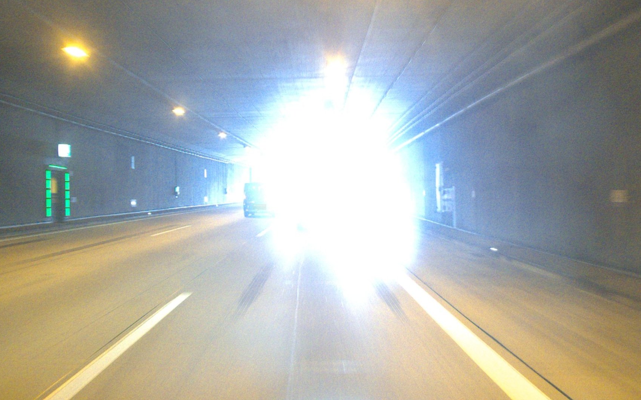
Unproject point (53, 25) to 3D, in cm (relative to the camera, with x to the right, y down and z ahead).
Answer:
(-561, -349, 1262)

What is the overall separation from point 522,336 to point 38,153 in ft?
70.5

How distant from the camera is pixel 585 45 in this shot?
434 inches

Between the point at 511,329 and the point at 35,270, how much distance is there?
29.5 ft

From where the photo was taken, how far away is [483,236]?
19393mm

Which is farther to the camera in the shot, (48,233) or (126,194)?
(126,194)

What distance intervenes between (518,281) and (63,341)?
25.4 ft

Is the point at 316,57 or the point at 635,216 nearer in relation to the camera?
the point at 635,216

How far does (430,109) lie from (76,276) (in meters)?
16.7

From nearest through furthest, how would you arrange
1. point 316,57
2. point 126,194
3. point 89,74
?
point 316,57, point 89,74, point 126,194

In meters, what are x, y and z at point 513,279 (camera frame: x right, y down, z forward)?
(3.56, 1.39, 11.20)

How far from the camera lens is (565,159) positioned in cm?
1296

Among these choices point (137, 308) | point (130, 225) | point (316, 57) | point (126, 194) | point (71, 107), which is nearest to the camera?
point (137, 308)

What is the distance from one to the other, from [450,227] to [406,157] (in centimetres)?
1316

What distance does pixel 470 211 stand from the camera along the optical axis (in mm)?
21067

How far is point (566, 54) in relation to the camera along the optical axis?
11876 mm

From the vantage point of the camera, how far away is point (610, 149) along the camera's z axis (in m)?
10.9

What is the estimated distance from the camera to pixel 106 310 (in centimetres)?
781

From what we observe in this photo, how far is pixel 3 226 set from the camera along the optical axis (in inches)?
811

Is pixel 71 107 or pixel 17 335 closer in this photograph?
pixel 17 335

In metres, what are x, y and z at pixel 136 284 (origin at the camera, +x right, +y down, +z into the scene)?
(-3.04, 1.34, 10.02)

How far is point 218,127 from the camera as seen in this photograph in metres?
33.2

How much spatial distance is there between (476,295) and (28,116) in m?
19.4
